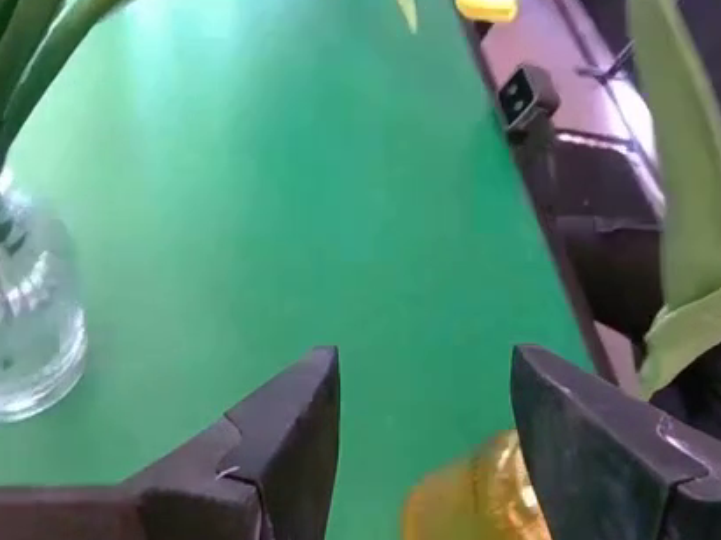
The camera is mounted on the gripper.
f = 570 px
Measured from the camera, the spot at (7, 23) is 12 cm away.
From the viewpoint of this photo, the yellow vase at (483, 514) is 23 cm away.
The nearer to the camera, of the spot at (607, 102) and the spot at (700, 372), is the spot at (700, 372).
